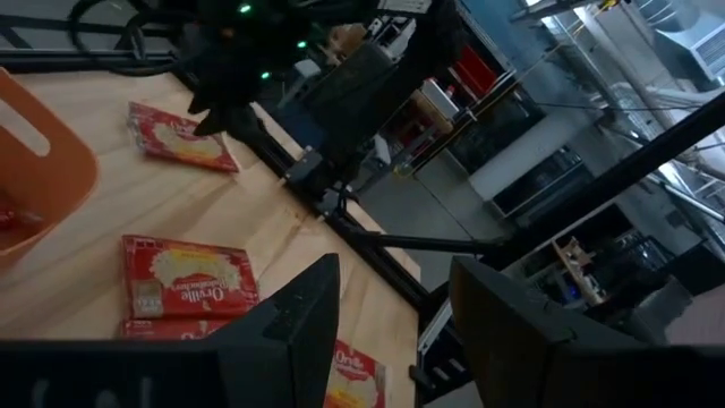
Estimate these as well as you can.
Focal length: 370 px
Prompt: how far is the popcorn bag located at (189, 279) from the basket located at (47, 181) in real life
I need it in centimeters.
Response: Around 17.3 centimeters, point to point.

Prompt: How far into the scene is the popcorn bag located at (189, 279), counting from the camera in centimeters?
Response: Estimated at 42.6 centimeters.

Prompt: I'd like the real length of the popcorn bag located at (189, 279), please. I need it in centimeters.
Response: About 15.7 centimeters.

